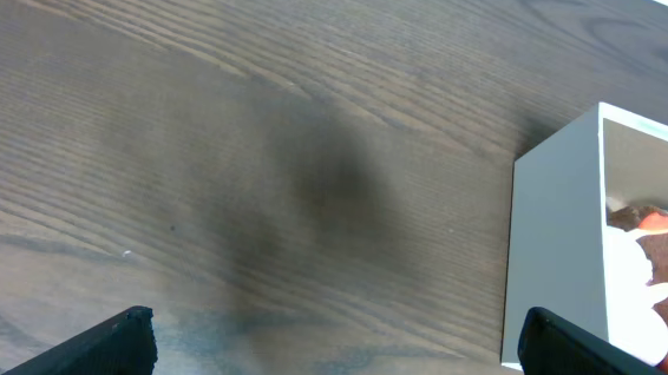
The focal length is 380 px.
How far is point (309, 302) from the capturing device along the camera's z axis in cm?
28.3

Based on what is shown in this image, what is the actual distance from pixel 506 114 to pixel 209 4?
1.042ft

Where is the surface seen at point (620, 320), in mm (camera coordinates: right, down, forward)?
(182, 85, 241)

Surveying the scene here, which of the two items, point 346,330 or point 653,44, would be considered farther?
point 653,44

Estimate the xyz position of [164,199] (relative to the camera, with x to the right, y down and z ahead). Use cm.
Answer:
(-12.9, 0.9, 29.0)

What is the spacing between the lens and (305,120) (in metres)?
0.34

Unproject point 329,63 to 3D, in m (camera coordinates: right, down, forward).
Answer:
(-0.004, -0.121, 0.374)

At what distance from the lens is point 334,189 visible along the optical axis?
0.32 meters

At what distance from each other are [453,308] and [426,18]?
1.018 feet

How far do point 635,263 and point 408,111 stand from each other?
21.4 cm

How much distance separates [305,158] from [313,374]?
168 millimetres

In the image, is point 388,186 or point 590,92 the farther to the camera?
point 590,92

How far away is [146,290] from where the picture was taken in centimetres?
26.3

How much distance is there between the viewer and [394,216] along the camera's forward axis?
12.78 inches

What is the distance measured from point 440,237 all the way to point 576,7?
1.276 ft

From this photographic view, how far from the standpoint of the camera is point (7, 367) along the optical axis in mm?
231

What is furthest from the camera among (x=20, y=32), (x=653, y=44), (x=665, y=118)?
(x=653, y=44)

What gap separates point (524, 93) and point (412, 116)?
0.460 ft

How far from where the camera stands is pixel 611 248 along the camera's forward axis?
0.25 m

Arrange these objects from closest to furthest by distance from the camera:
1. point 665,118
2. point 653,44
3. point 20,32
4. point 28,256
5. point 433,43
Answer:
point 28,256
point 20,32
point 433,43
point 665,118
point 653,44

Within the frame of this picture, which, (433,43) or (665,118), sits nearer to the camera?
(433,43)

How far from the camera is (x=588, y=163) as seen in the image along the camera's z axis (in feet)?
0.88

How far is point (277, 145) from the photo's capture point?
328 mm
